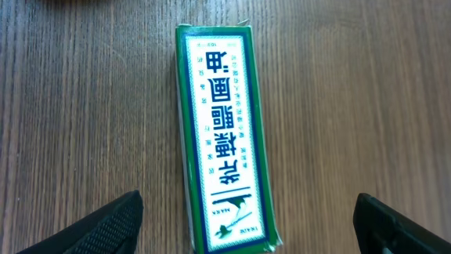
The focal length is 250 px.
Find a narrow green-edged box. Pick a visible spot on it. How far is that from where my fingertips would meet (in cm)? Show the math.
Where the fingertips would meet: pixel (247, 205), depth ≈ 9.5 cm
Narrow green-edged box: pixel (227, 180), depth ≈ 10.2 cm
Ahead = object depth - fingertip depth = 10.2 - 9.5 = 0.7 cm
Right of the fingertips ≈ -0.8 cm
Down from the fingertips ≈ -0.7 cm
Distance = √(ahead² + right² + down²) = √(0.7² + (-0.8)² + (-0.7)²) = 1.3 cm
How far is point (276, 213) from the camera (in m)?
0.132
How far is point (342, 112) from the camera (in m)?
0.154
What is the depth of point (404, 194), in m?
0.162
